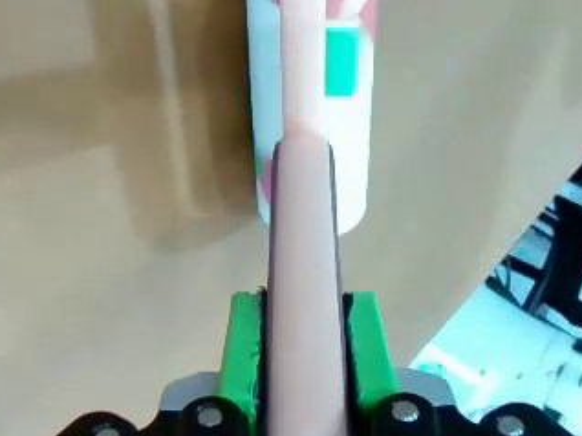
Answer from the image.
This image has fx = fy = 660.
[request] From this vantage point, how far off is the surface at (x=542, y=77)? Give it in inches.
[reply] I'd say 19.4 inches.
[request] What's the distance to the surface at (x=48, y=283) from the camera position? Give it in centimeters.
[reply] The surface at (x=48, y=283) sits about 19.7 centimeters away.
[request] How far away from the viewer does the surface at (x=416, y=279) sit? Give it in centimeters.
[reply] Estimated at 44.5 centimeters.
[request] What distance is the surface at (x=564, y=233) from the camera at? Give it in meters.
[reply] 2.163 meters or so.
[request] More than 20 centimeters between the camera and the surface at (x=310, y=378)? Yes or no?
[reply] No
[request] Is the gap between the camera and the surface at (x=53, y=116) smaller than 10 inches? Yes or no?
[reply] Yes
